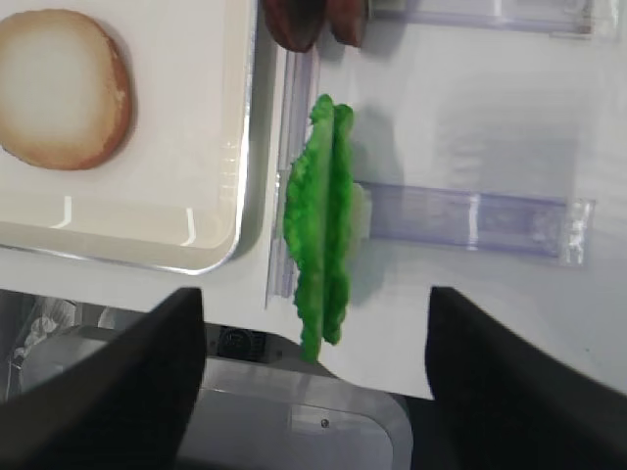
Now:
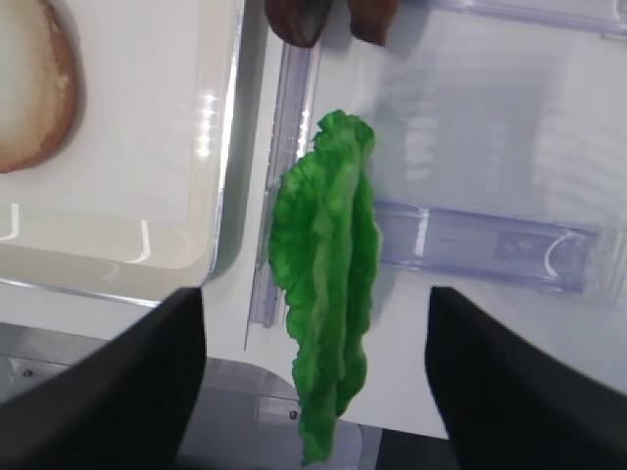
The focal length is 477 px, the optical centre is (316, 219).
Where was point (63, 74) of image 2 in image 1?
[120, 90]
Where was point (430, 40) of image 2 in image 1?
[409, 49]
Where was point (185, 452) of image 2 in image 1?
[223, 460]
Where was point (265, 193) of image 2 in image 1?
[277, 178]
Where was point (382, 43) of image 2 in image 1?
[357, 44]
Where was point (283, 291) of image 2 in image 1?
[296, 265]
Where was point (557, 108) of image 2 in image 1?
[521, 97]
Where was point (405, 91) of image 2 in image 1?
[391, 91]
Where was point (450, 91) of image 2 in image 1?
[428, 89]
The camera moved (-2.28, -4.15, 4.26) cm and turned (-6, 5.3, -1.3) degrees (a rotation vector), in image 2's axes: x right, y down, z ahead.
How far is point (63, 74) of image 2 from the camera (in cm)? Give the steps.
Same point in image 1: (120, 90)
Lens distortion: small
Without the rotation = (120, 90) rotated by (6, -5.3, 1.3) degrees = (62, 22)
Parallax in y = 22 - 74 = -52 px
Pixels from centre = 22 - 219 = -197 px
Depth = (focal length × move down - pixels from centre × move ahead) / parallax = (477 × (-4.15) - (-197) × 4.26) / (-52) = (-1979.55 - (-839.22)) / (-52) = -1140.33 / (-52) = 21.9 cm
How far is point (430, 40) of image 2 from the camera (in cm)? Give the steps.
Same point in image 1: (409, 49)
Lens distortion: small
Without the rotation = (409, 49) rotated by (6, -5.3, 1.3) degrees = (371, -5)
Parallax in x = 371 - 430 = -59 px
Pixels from centre = 371 - 316 = 55 px
Depth = (focal length × move right - pixels from centre × move ahead) / parallax = (477 × (-2.28) - 55 × 4.26) / (-59) = (-1087.56 - 234.3) / (-59) = -1321.86 / (-59) = 22.4 cm
